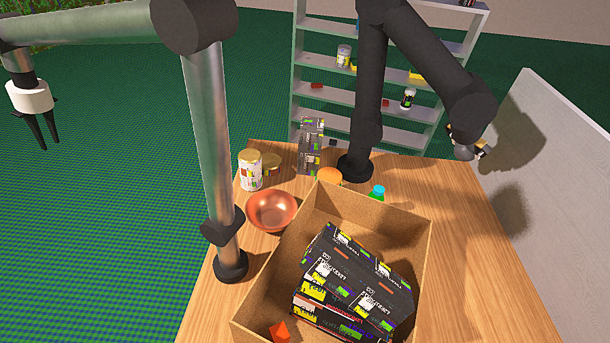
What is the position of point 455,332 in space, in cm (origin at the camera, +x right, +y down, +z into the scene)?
(32.5, 34.7, 62.3)

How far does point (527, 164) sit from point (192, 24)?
878 millimetres

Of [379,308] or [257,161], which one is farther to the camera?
[257,161]

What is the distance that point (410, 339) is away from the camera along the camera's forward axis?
50.7 cm

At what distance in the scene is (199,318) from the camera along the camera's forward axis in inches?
23.79

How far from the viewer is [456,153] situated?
2.798 feet

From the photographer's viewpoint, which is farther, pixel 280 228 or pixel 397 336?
pixel 280 228

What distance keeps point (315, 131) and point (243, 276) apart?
17.19 inches

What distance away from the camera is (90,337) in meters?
1.094

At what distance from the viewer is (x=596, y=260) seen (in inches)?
22.61

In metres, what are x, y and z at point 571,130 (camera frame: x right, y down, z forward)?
(0.608, -0.094, 0.660)

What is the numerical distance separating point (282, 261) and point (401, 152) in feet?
5.306

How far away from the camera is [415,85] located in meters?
1.546

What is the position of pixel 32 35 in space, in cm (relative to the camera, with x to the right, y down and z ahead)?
(-43.6, -21.8, 46.2)

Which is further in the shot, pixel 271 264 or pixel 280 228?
pixel 280 228

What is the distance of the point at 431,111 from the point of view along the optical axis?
1744 mm

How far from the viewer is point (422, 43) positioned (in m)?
0.601

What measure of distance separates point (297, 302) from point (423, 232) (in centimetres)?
36.1

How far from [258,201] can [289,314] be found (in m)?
0.315

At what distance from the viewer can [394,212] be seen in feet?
2.374

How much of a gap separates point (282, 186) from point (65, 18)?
623 mm
